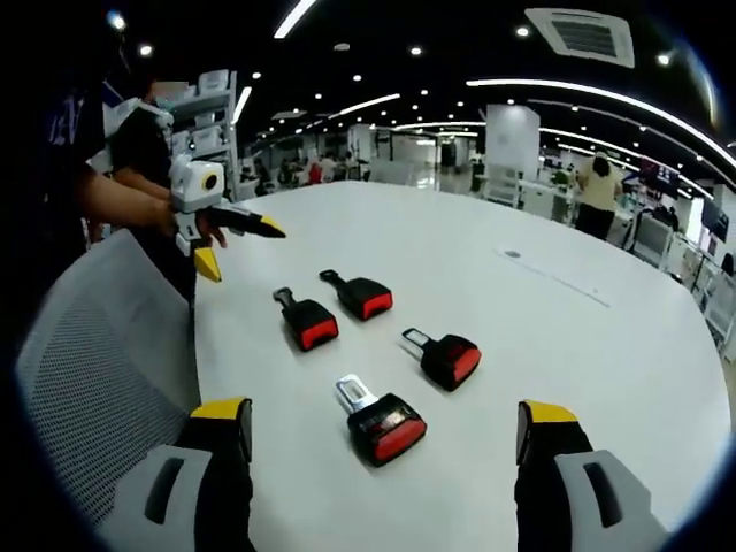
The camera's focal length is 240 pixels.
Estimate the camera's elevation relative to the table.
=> 20.0 centimetres
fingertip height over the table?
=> 8.3 centimetres
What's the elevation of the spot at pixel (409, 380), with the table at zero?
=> 0.0 centimetres
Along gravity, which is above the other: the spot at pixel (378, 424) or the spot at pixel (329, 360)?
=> the spot at pixel (378, 424)
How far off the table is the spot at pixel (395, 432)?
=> 2.9 centimetres
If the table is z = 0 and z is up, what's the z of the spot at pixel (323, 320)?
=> 3.2 centimetres
